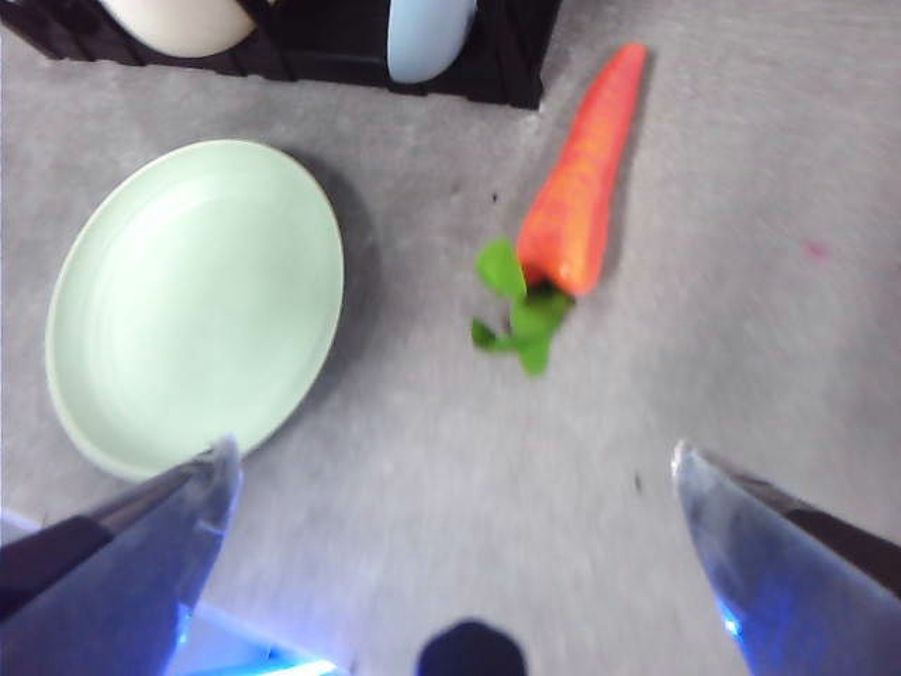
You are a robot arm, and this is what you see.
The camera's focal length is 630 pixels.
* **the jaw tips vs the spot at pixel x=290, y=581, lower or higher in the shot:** higher
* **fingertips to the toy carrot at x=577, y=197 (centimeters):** 20
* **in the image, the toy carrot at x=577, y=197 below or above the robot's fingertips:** above
